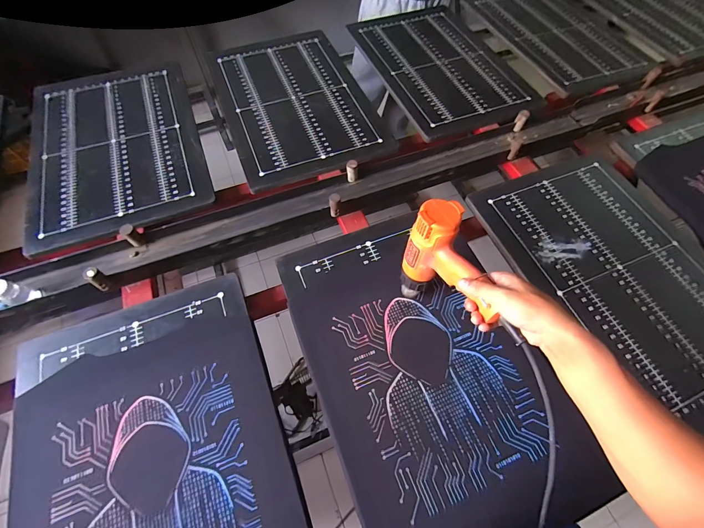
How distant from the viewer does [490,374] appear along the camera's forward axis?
0.58 m

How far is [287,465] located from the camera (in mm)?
509

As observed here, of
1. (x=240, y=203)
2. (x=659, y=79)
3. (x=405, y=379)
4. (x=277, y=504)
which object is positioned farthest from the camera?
(x=659, y=79)

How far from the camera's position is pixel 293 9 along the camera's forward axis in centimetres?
210.7

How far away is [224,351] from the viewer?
0.59 metres

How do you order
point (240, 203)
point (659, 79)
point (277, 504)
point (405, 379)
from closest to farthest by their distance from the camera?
point (277, 504), point (405, 379), point (240, 203), point (659, 79)

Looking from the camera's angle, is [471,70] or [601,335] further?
[471,70]

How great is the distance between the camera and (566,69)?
1.03 m

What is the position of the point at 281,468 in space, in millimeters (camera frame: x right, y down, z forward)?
(-111, 323, 503)

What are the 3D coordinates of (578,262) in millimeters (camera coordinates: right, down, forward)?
(496, -4, 697)

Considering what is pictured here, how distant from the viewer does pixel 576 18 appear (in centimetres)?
122.1

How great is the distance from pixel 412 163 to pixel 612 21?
1142 millimetres

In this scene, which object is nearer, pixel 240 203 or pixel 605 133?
pixel 240 203

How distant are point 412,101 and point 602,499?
969 millimetres

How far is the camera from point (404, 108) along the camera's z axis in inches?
36.79

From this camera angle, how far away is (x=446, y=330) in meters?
0.61

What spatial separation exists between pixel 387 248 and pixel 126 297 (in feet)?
1.81

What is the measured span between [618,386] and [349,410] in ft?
1.23

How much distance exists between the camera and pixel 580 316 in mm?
644

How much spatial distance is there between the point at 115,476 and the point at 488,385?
629 mm

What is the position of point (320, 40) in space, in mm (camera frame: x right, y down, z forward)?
(-108, -759, 1086)

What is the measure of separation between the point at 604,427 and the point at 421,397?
0.27m

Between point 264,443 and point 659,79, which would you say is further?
point 659,79
